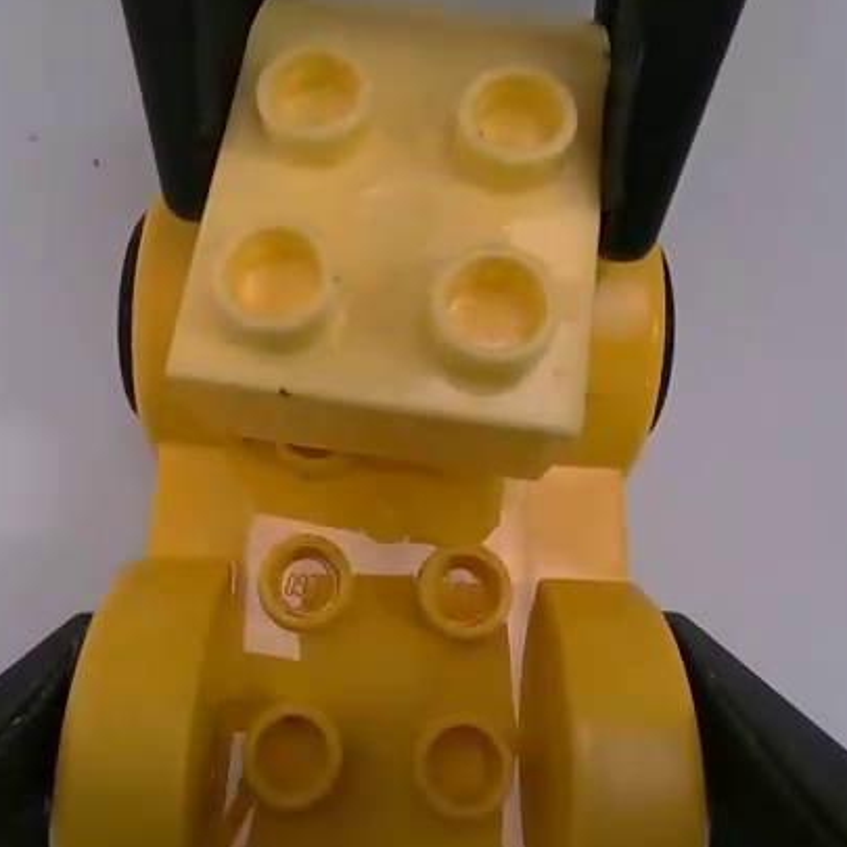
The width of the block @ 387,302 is 3.2 centimeters.
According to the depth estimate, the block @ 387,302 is 6.4 centimeters from the camera.
